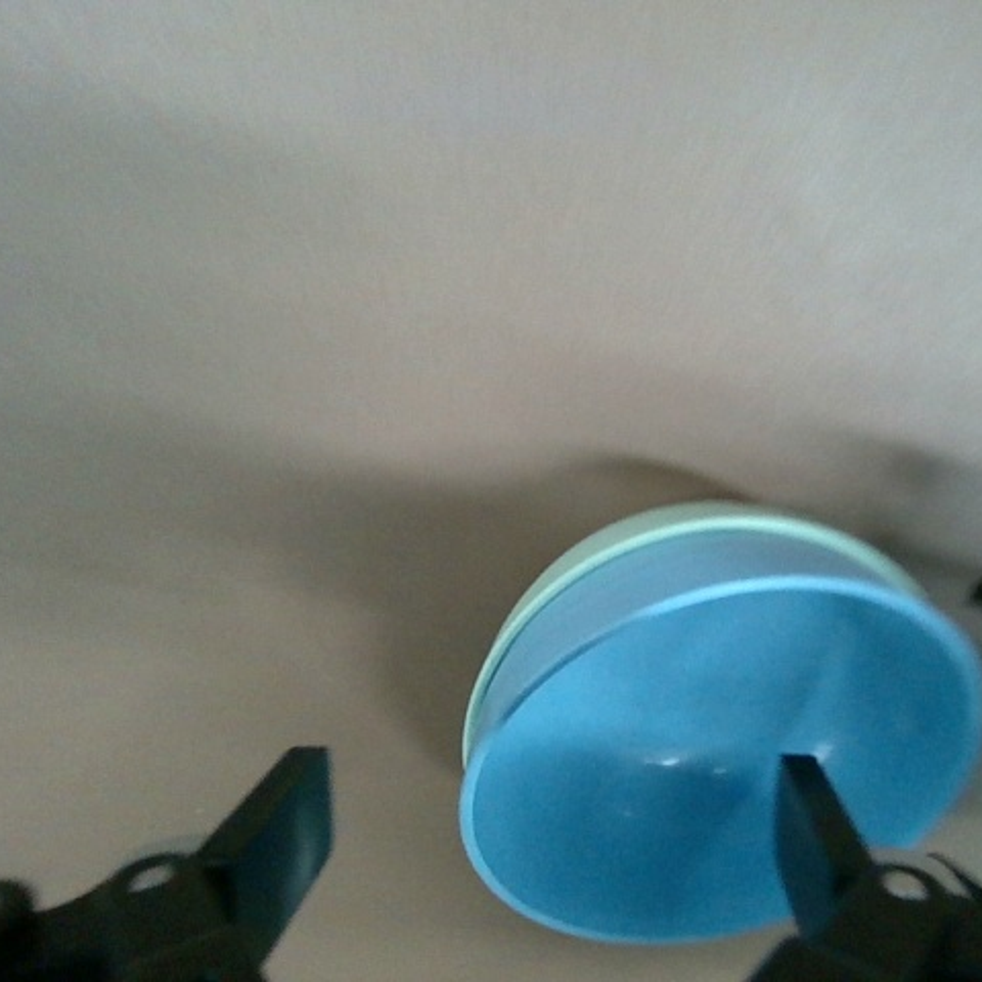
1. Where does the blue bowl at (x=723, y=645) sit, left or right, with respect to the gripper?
right
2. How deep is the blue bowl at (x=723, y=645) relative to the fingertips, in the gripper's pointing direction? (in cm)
8.6 cm
